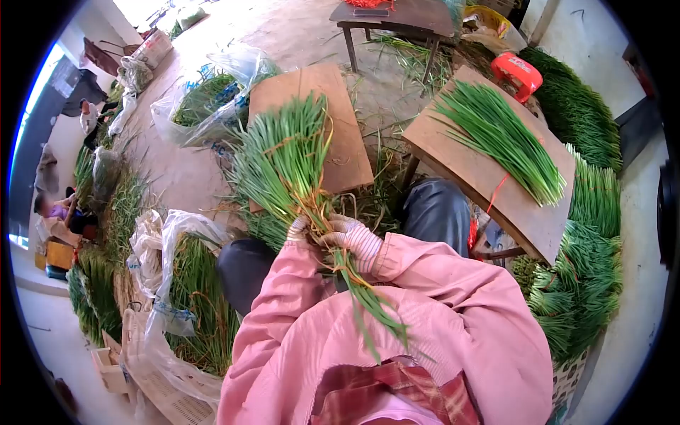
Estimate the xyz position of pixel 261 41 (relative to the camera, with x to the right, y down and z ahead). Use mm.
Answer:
(-751, -1597, 1414)

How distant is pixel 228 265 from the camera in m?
0.44

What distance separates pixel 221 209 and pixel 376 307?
39.58 inches

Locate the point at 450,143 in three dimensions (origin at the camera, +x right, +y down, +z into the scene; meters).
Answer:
(0.289, -0.193, 0.509)

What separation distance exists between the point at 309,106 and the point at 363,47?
1.05 m

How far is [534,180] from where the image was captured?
0.42m

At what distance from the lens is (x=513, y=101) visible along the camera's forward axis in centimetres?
49.5

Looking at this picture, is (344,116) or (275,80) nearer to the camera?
(344,116)

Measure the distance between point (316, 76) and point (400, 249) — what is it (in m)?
0.70

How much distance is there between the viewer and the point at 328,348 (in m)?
0.19

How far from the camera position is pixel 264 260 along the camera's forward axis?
0.51 meters

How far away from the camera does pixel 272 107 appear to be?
2.039 feet

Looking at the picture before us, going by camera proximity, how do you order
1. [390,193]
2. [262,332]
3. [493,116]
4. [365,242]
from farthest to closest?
[390,193]
[493,116]
[365,242]
[262,332]

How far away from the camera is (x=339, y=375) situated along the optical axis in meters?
0.16

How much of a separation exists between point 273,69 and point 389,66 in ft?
2.61

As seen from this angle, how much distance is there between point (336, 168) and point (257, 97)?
45.3 cm

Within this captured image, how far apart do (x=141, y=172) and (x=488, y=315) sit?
230.7 cm

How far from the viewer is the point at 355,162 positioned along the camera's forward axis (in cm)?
57.3

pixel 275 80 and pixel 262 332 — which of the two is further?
pixel 275 80

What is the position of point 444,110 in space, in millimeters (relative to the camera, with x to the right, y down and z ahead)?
(296, -304, 528)

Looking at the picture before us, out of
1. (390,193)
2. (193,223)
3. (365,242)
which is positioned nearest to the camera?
(365,242)

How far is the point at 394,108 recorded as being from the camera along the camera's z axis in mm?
1018

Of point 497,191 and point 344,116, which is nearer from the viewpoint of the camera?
point 497,191
